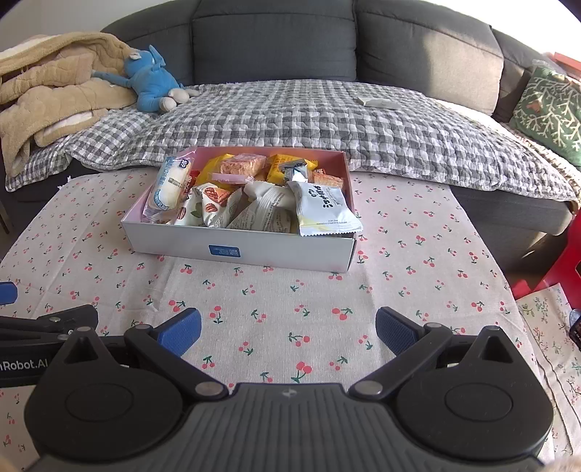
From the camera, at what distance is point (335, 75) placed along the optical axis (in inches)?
29.58

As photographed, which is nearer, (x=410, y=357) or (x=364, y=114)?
(x=410, y=357)

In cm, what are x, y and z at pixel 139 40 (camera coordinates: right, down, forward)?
(-57.8, -80.3, 69.6)

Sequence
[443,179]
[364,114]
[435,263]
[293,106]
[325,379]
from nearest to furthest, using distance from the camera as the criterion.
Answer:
[325,379] → [435,263] → [443,179] → [364,114] → [293,106]

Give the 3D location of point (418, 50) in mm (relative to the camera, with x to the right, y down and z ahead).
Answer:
(434, -652, 641)

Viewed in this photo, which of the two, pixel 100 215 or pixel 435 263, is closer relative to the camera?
pixel 435 263

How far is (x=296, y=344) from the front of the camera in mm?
212

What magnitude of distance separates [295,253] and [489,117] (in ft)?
3.053

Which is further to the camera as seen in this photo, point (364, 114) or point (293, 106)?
point (293, 106)

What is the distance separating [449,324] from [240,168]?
27.4 centimetres

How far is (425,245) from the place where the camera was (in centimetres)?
29.8

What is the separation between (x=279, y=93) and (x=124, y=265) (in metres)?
0.575

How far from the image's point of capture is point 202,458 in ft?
0.114

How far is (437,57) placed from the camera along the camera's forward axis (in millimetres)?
636

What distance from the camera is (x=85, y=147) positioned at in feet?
1.482

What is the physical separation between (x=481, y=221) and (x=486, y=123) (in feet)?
1.281

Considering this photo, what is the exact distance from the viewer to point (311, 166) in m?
0.376

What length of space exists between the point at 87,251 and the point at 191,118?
1.069 ft

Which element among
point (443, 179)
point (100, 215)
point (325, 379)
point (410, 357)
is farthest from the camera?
point (443, 179)

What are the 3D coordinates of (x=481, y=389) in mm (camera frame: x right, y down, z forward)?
(47, 34, 46)

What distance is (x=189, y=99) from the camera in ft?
2.132

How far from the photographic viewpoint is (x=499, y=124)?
0.631 metres

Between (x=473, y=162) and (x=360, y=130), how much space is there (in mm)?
222
